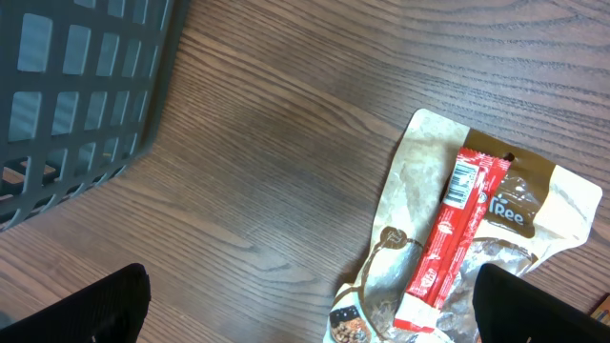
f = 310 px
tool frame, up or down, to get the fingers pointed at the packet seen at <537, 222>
down

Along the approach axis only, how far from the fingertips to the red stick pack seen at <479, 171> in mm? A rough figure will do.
125 mm

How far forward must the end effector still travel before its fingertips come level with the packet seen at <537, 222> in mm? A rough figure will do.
119 mm

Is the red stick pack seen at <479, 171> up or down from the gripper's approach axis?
down

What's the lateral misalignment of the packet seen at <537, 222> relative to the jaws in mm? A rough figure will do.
174 mm to the right

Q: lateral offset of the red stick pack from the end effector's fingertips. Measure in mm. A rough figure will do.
123 mm to the right

